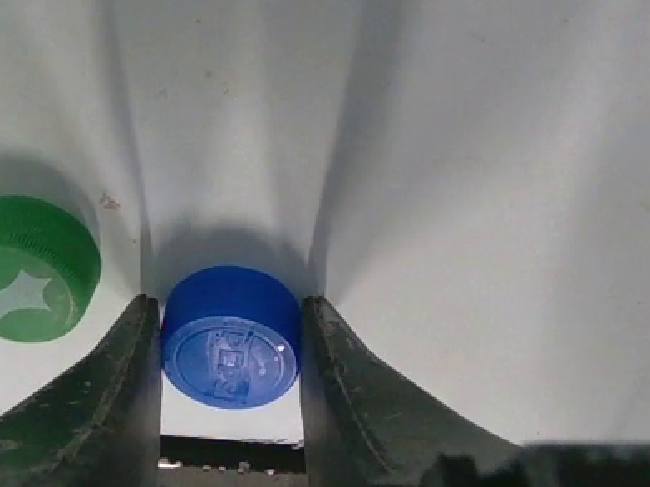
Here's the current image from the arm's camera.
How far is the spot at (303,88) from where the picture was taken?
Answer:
121 mm
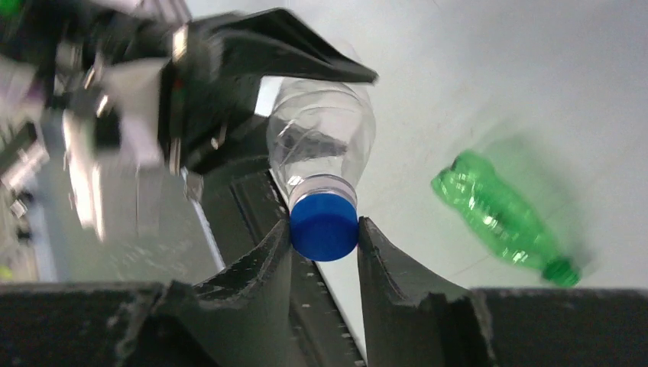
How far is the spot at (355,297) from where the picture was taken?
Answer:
40 mm
